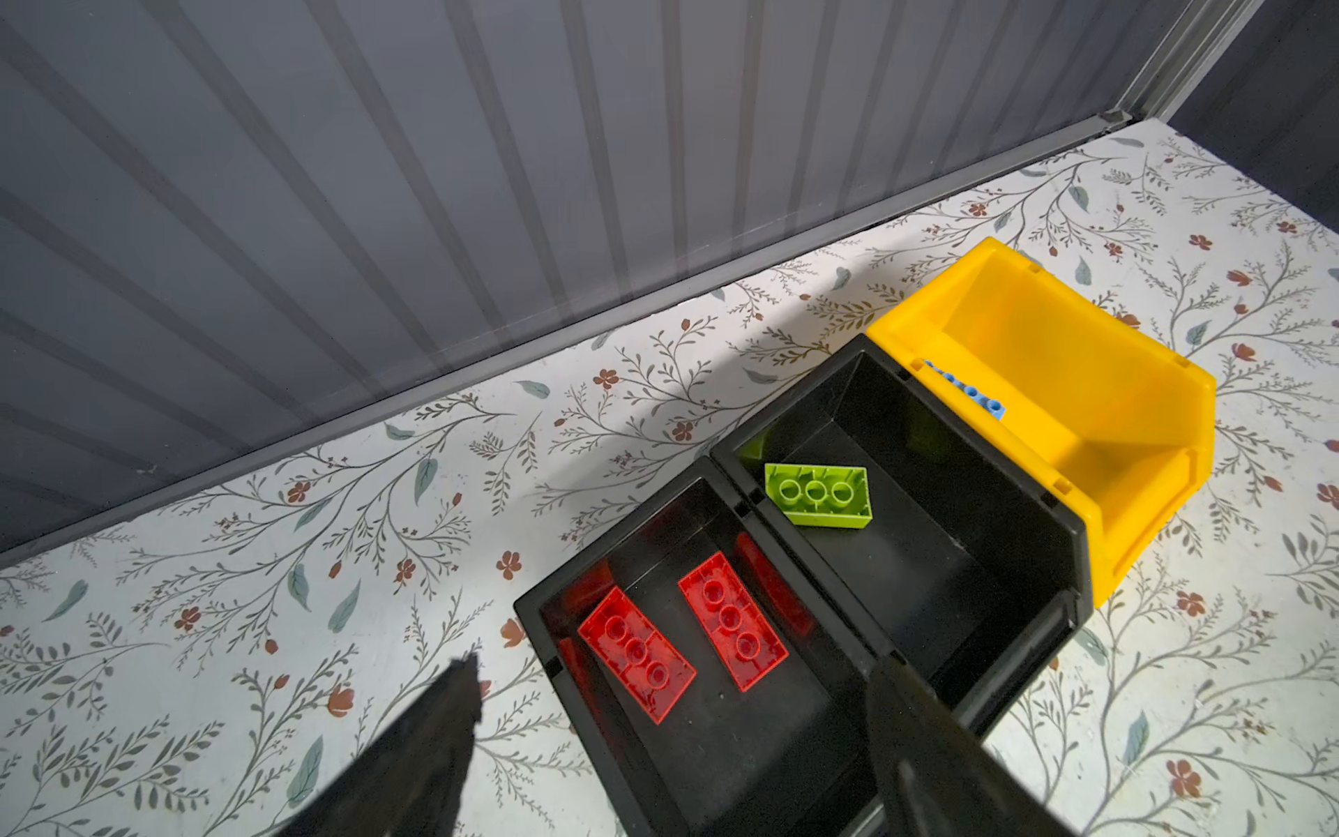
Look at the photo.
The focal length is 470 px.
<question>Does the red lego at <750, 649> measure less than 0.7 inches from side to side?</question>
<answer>No</answer>
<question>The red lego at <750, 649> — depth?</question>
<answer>Approximately 10.3 inches</answer>
